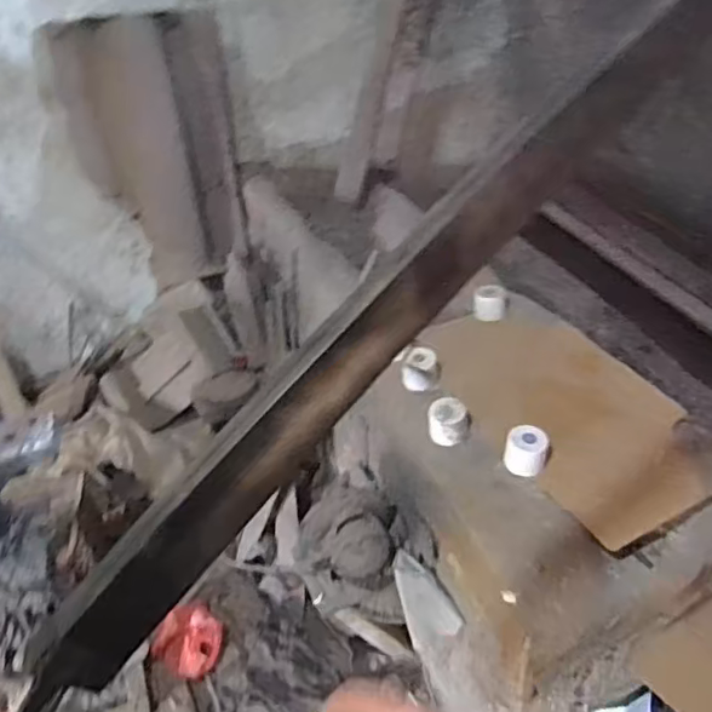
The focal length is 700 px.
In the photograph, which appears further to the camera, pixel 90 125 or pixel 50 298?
pixel 50 298

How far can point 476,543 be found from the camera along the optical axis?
109.9cm

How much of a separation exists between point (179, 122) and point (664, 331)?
4.451ft

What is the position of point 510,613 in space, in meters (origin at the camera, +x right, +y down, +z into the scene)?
(0.236, 0.394, 1.069)

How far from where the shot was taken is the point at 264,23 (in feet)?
6.188

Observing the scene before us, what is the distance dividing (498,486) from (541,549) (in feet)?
0.400

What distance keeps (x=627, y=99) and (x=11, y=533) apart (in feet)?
5.284

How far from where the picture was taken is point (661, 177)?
1.700 metres

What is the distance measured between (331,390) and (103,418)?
5.447 feet

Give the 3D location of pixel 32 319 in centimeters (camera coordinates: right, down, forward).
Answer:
(-95.3, -10.9, 205.5)

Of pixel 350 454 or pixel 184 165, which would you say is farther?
pixel 184 165

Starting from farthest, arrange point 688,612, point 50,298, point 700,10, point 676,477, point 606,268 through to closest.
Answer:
1. point 50,298
2. point 606,268
3. point 700,10
4. point 688,612
5. point 676,477

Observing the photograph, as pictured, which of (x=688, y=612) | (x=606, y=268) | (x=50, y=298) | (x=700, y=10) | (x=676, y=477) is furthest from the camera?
(x=50, y=298)

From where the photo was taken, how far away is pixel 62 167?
6.167 feet

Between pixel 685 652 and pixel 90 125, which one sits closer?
pixel 685 652

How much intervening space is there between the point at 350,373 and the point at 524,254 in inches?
57.73

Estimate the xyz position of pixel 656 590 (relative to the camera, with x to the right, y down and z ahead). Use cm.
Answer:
(49.4, 38.5, 114.7)

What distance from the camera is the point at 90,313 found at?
2.150m

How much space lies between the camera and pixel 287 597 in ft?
5.594

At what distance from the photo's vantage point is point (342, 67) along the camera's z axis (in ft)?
6.789

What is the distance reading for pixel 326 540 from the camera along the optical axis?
1.219 meters

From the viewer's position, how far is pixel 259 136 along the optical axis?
2.048 metres

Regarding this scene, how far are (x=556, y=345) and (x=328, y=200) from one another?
0.949 m
